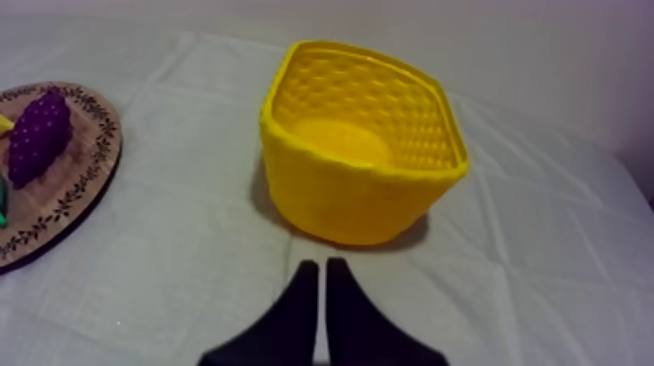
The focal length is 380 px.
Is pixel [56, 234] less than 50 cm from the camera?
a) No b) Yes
b

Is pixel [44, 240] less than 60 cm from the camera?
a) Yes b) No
a

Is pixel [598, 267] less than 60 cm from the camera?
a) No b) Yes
b

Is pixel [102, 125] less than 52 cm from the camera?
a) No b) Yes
b

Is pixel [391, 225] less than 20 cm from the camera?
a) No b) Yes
a

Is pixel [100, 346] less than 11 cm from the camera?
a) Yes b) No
b

